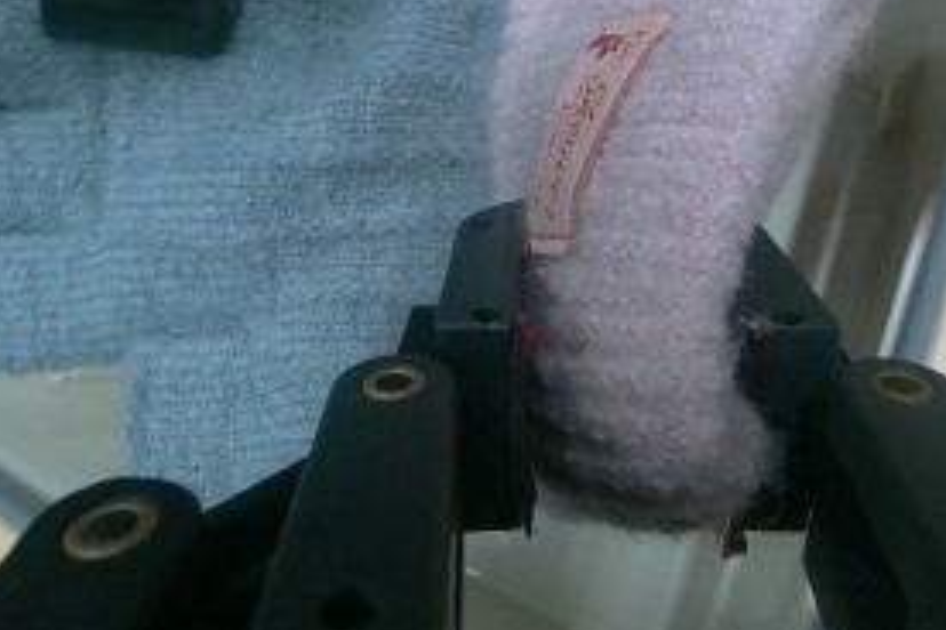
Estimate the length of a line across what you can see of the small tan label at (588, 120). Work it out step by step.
Real size ≈ 3.5 cm
Opposite edges: (532, 249), (635, 14)
Apparent size = √((635 − 532)² + (249 − 14)²) = 257 px
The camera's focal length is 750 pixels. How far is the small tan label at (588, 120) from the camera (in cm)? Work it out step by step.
Depth = focal length × real size ÷ apparent size = 750 × 3.5 ÷ 257 = 10.2 cm
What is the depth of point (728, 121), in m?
0.09
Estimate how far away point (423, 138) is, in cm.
13.3
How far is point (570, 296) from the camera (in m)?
0.09
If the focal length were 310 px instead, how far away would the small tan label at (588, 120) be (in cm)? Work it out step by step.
Depth = focal length × real size ÷ apparent size = 310 × 3.5 ÷ 257 = 4.2 cm
